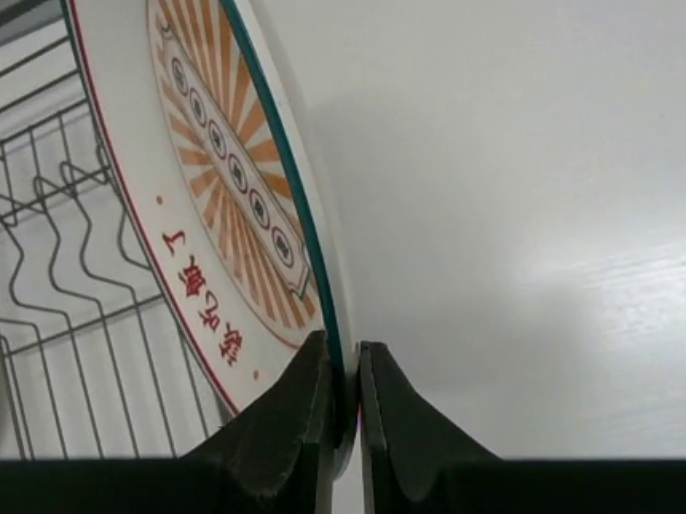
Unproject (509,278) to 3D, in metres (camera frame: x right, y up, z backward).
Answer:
(0.106, -0.014, -0.396)

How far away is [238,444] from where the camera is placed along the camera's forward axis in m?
0.083

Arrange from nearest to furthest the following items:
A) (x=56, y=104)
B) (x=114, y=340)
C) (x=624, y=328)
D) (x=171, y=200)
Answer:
(x=171, y=200)
(x=624, y=328)
(x=114, y=340)
(x=56, y=104)

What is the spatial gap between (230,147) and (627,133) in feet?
0.960

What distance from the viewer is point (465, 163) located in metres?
0.411

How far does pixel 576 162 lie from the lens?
0.389 metres

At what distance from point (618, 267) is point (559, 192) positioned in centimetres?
5.8

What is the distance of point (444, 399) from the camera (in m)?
0.402

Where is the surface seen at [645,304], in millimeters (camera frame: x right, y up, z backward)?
(181, -28, -369)

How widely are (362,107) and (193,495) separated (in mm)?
416

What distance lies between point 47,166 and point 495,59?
367 mm

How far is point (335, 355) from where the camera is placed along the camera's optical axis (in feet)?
0.409

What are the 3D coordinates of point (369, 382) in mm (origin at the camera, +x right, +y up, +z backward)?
(5, -23, -113)

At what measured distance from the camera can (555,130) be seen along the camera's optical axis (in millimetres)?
395

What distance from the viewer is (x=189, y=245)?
24.9cm

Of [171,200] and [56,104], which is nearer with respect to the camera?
[171,200]

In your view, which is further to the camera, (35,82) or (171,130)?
(35,82)

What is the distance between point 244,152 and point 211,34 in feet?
0.102

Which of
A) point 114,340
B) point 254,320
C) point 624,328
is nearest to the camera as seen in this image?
point 254,320

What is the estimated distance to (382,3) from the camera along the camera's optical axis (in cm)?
44.1

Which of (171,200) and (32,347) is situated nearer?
(171,200)

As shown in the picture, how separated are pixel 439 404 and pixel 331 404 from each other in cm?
29.9

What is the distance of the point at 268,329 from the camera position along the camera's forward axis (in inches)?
8.36
